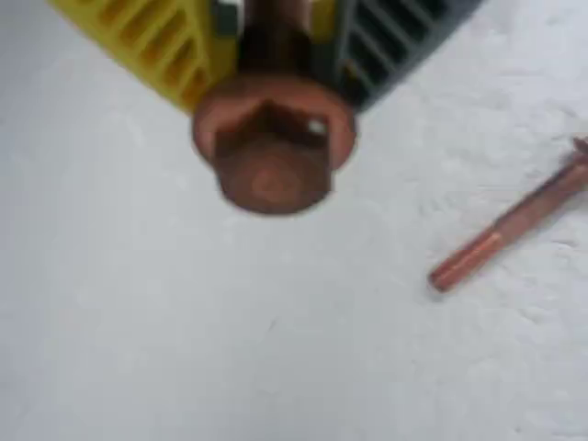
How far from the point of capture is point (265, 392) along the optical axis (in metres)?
0.293

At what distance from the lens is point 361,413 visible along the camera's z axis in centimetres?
28.5

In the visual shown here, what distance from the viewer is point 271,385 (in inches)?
11.56

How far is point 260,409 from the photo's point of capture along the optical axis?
0.951 ft

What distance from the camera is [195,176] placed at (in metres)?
0.348

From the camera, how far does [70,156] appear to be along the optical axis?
1.182 ft

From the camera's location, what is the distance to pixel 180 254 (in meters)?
0.327

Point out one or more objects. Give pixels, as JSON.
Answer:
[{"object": "copper bolt", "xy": [272, 152]}]

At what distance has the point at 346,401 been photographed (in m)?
0.288
